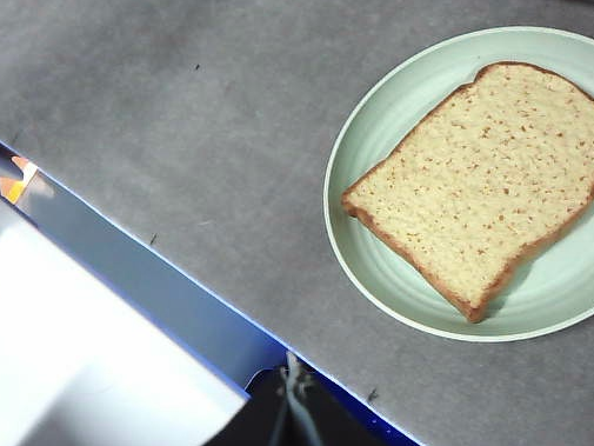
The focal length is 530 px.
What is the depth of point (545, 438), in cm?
29.0
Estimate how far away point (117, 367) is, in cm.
41.1
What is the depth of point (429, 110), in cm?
35.5
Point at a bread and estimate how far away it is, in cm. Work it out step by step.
Location: (506, 162)
Edge pixels: (408, 260), (574, 85)
Size in the image = sqrt((574 - 408)^2 + (260 - 85)^2) = 241 px
Real size: about 14.2 cm
Depth = focal length * real size / size in the image = 530 * 14.2 / 241 = 31.2 cm
